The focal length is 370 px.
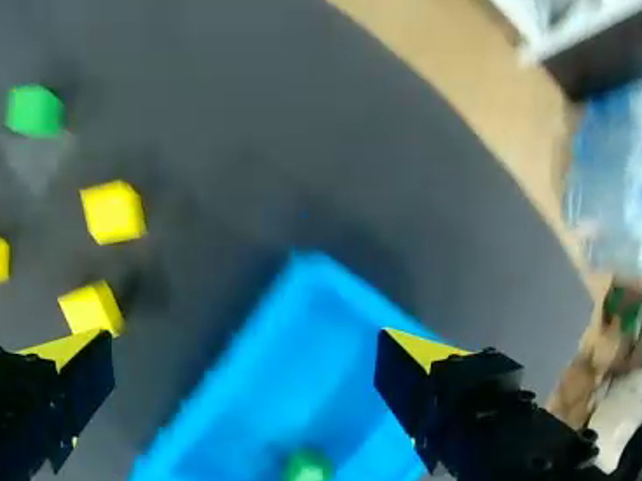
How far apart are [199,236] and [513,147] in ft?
4.10

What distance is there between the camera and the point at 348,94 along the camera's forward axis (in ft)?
0.89

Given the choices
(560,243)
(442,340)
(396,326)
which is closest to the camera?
(396,326)

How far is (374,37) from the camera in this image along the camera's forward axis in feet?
0.90

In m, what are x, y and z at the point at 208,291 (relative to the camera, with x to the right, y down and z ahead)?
(-0.079, 0.038, 0.253)

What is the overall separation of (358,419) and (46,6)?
1.466 ft

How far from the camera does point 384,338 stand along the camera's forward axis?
10.5 centimetres

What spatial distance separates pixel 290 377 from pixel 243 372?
0.269ft

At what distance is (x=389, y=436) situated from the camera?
28.5 cm

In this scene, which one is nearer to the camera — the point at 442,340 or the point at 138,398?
the point at 138,398

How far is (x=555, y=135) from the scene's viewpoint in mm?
1225

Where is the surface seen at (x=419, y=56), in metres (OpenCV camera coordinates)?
(0.339, -0.579, 1.060)

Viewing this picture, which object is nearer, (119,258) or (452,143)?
(119,258)

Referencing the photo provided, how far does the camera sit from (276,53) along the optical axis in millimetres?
255

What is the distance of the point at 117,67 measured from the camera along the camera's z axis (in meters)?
0.23

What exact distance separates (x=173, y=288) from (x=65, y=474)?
0.22 metres

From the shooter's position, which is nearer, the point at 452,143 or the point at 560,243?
the point at 452,143

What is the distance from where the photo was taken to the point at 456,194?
29.9 centimetres

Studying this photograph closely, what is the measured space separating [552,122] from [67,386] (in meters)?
1.60

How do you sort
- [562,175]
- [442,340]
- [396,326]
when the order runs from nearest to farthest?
[396,326] < [442,340] < [562,175]

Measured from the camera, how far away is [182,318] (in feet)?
0.82

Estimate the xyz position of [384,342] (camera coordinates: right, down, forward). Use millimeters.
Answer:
(19, 30, 105)

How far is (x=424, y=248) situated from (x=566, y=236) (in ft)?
4.37
